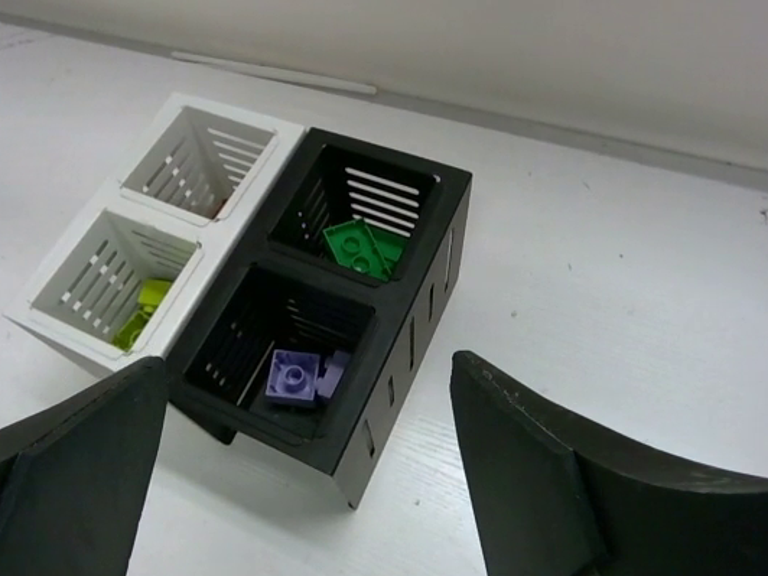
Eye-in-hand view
[request] I'd like the distance from the camera to the small green plastic brick at pixel (351, 244). Use a full sentence.
[reply] The small green plastic brick at pixel (351, 244) appears at a camera distance of 39.3 centimetres.
[request] For the next grasp on the small green plastic brick at pixel (351, 244), shift left or shift right? Use a full sentence.
[reply] The small green plastic brick at pixel (351, 244) lies to the gripper's right.
